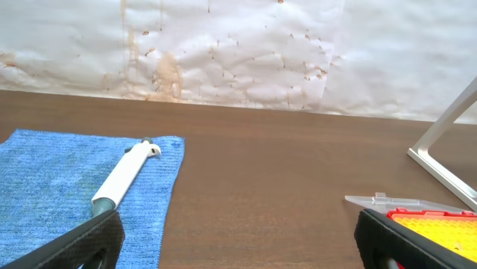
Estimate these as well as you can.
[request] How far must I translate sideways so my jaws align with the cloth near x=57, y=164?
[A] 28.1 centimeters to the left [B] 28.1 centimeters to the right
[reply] [A] 28.1 centimeters to the left
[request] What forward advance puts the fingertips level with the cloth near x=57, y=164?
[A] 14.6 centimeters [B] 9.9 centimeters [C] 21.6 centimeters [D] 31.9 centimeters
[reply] [C] 21.6 centimeters
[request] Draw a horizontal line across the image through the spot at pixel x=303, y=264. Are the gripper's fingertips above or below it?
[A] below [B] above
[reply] [B] above
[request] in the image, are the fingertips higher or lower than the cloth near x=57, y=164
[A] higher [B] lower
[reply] [B] lower
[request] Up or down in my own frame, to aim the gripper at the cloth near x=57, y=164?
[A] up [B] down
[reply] [B] down
